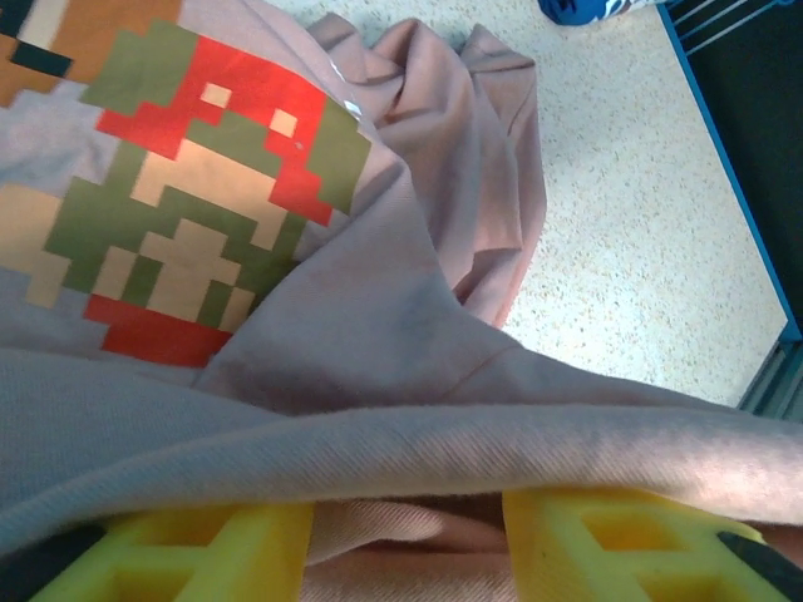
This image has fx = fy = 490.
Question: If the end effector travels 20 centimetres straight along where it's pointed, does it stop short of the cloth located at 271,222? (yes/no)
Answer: No

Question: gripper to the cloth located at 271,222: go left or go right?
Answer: Left

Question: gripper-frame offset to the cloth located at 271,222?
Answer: 4.3 centimetres left; 2.6 centimetres up; 7.8 centimetres forward

